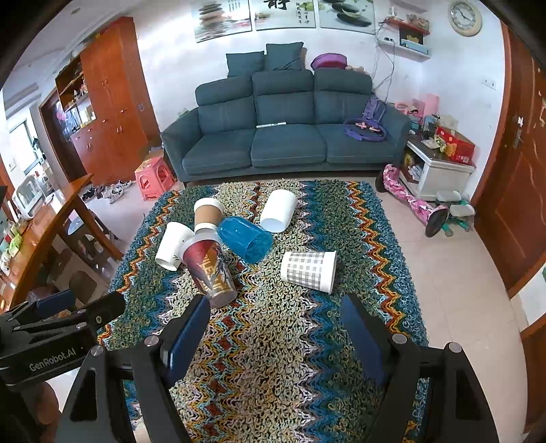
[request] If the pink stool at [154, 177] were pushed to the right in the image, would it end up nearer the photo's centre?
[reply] yes
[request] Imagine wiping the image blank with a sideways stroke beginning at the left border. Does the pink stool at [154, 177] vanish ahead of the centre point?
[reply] yes
